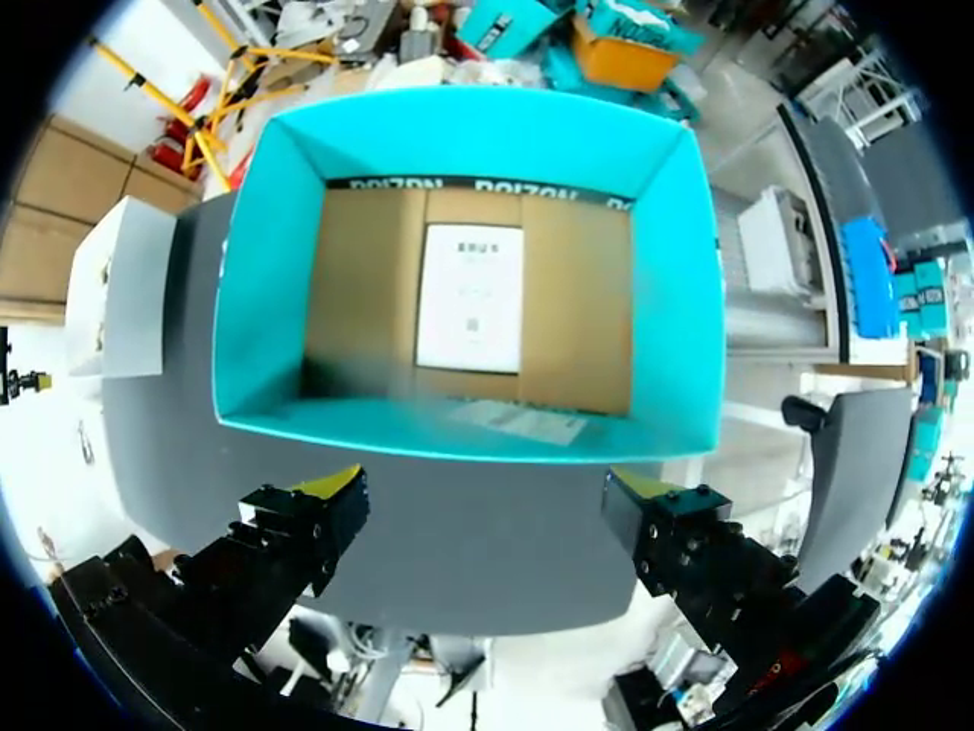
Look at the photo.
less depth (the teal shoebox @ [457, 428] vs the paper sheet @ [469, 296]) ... The teal shoebox
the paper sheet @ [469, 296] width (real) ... 4.4 inches
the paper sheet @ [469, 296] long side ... 6.4 inches
